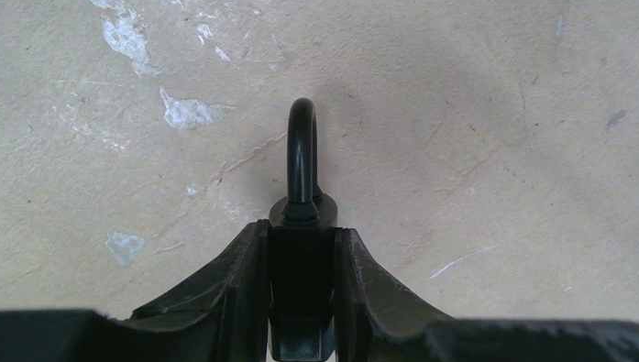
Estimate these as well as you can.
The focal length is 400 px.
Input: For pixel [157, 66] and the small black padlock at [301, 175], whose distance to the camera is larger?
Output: Pixel [157, 66], it's more distant.
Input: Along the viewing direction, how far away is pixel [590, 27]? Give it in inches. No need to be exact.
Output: I'd say 7 inches.
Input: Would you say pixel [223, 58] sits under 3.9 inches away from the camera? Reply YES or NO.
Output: NO
